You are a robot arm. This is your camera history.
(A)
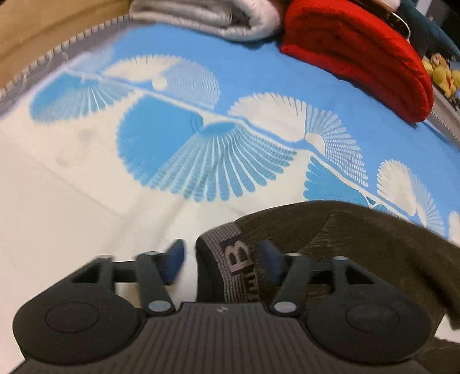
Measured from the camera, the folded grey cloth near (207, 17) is 459 millimetres away.
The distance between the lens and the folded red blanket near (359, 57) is 422 millimetres.
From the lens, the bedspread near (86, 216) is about 216 millimetres away.
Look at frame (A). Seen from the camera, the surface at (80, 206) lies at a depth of 219 millimetres.
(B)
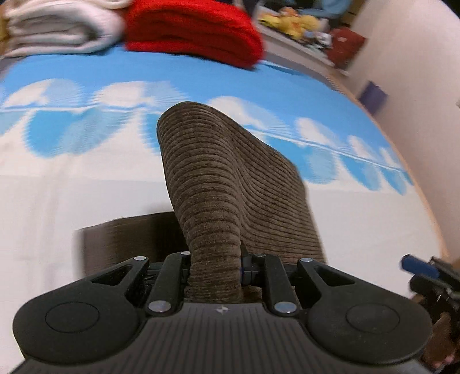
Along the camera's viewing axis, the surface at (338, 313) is 53 millimetres out.
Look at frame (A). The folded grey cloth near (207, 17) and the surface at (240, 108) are 387 millimetres apart.
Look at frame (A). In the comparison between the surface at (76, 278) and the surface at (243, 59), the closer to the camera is the surface at (76, 278).
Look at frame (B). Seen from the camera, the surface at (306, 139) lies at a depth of 595 millimetres.
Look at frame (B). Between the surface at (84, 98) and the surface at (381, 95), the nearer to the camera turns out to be the surface at (84, 98).
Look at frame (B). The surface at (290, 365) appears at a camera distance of 38 millimetres.
